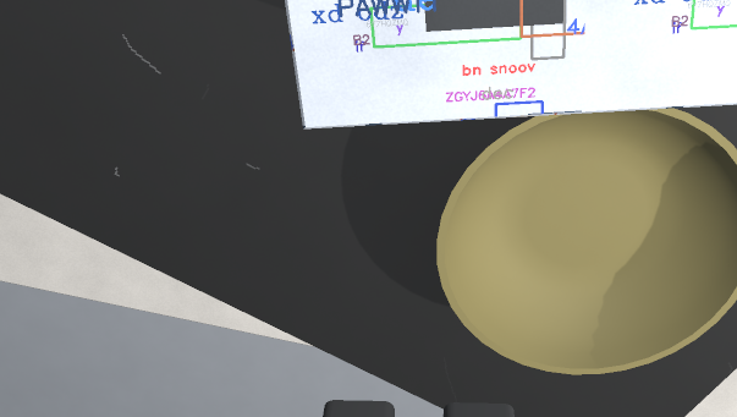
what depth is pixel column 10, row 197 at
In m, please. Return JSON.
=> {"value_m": 0.322}
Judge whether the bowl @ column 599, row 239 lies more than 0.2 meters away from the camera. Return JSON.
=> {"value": true}
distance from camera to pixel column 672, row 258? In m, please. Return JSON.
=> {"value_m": 0.309}
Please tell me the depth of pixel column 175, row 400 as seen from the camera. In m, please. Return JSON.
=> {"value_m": 1.336}
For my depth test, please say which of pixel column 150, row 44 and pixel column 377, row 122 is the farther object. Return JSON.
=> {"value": "pixel column 150, row 44"}
